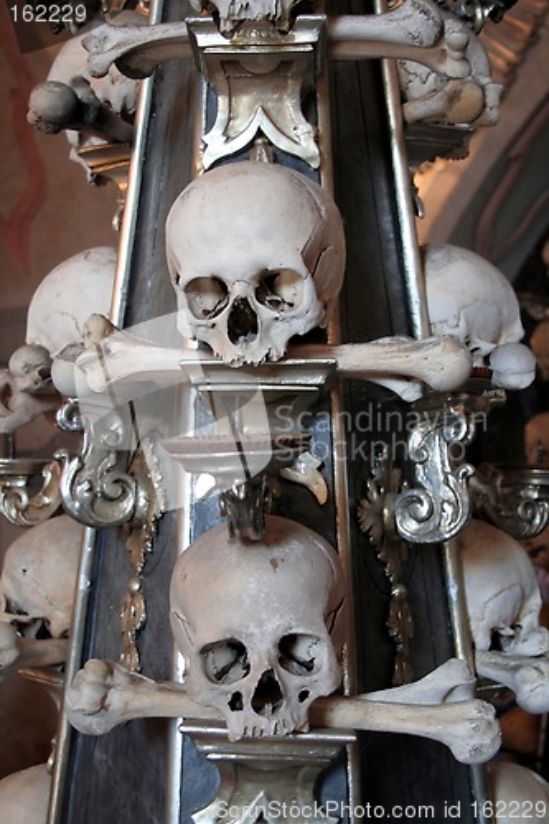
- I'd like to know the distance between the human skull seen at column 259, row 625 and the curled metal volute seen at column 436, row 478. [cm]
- My estimate is 33.8 centimeters.
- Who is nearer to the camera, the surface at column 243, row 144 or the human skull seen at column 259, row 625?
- It's the human skull seen at column 259, row 625.
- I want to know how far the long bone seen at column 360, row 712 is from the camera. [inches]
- Roughly 62.1 inches from the viewpoint.
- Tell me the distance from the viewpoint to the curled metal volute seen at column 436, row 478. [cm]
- I'd estimate 179.1 centimeters.
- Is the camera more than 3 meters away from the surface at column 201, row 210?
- no
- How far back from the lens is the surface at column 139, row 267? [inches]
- It's about 74.3 inches away.
